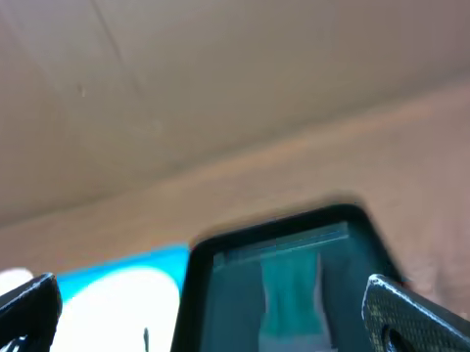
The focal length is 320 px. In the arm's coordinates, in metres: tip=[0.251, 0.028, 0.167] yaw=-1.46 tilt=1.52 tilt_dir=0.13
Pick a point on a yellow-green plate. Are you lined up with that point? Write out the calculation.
Yellow-green plate: at (111, 313)
Going straight down, the gripper lands: below the picture
Gap right in the picture ≈ -0.197 m
Gap up in the picture ≈ 0.181 m
Picture right, in the arm's axes = (cos(yaw), sin(yaw)) = (cos(-1.46), sin(-1.46)) = (0.111, -0.994)
Picture up, in the arm's axes = (-sin(yaw), cos(yaw)) = (0.994, 0.111)
Move = gap right * picture right + gap up * picture up = -0.197 * (0.111, -0.994) + 0.181 * (0.994, 0.111) = (0.158, 0.216) m
Target = tip + move = (0.251, 0.028) + (0.158, 0.216) = (0.409, 0.244) m
Distance to move = sqrt(0.158^2 + 0.216^2) = 0.268 m
Lined up (within 0.02 m)? 0.268 >= 0.02, so no
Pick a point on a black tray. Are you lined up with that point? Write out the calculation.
Black tray: at (213, 292)
Going straight down, the gripper lands: below the picture
Gap right in the picture ≈ -0.069 m
Gap up in the picture ≈ 0.172 m
Picture right, in the arm's axes = (cos(yaw), sin(yaw)) = (cos(-1.46), sin(-1.46)) = (0.111, -0.994)
Picture up, in the arm's axes = (-sin(yaw), cos(yaw)) = (0.994, 0.111)
Move = gap right * picture right + gap up * picture up = -0.069 * (0.111, -0.994) + 0.172 * (0.994, 0.111) = (0.163, 0.088) m
Target = tip + move = (0.251, 0.028) + (0.163, 0.088) = (0.414, 0.116) m
Distance to move = sqrt(0.163^2 + 0.088^2) = 0.185 m
Lined up (within 0.02 m)? 0.185 >= 0.02, so no
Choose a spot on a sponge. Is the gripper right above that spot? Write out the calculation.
Sponge: at (292, 287)
Going straight down, the gripper lands: below the picture
Gap right in the picture ≈ 0.011 m
Gap up in the picture ≈ 0.150 m
Picture right, in the arm's axes = (cos(yaw), sin(yaw)) = (cos(-1.46), sin(-1.46)) = (0.111, -0.994)
Picture up, in the arm's axes = (-sin(yaw), cos(yaw)) = (0.994, 0.111)
Move = gap right * picture right + gap up * picture up = 0.011 * (0.111, -0.994) + 0.150 * (0.994, 0.111) = (0.150, 0.006) m
Target = tip + move = (0.251, 0.028) + (0.150, 0.006) = (0.401, 0.034) m
Distance to move = sqrt(0.150^2 + 0.006^2) = 0.150 m
Lined up (within 0.02 m)? 0.150 >= 0.02, so no
